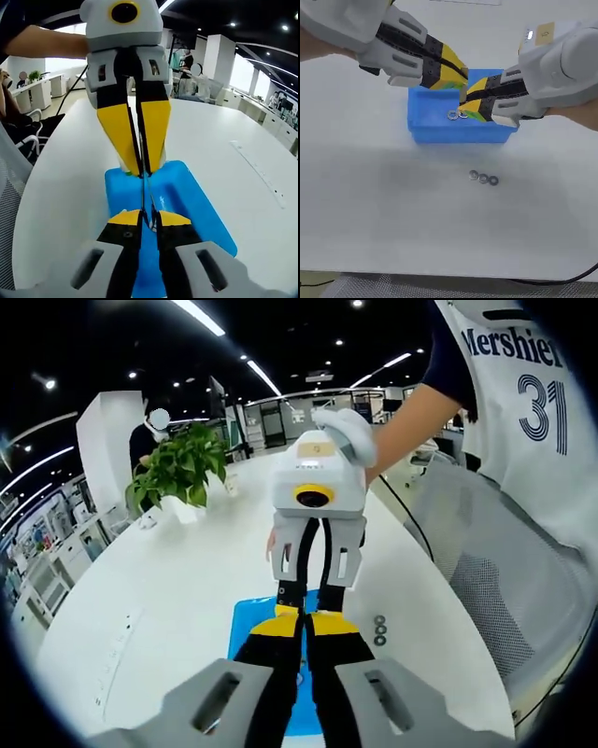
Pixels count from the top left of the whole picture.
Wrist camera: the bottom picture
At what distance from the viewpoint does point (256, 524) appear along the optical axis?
1.750ft

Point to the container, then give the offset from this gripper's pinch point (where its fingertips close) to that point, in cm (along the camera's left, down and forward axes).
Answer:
(244, 627), offset (7.5, 6.9, 10.3)

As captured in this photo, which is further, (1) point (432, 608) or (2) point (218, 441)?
(2) point (218, 441)

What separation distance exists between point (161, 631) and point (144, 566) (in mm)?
282

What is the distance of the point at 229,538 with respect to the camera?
19.13 inches

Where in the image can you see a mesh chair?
(486,580)

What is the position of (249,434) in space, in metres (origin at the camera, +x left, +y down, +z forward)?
(1.654, -2.900, 5.659)

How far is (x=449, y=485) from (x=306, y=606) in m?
0.347

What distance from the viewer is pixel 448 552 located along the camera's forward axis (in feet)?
0.974

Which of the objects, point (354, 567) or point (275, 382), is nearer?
point (354, 567)

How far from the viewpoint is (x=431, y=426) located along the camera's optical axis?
211 millimetres

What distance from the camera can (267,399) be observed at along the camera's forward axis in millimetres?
5148

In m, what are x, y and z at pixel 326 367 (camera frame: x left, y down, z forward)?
(-0.631, -4.089, 3.819)

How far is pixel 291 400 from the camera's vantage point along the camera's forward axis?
516.6cm

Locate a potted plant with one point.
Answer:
(178, 468)

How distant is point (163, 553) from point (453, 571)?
27.95 inches

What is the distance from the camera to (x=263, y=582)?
13.01 inches

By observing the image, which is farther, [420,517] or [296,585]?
[420,517]

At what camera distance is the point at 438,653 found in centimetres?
15.8

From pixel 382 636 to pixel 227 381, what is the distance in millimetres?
5274
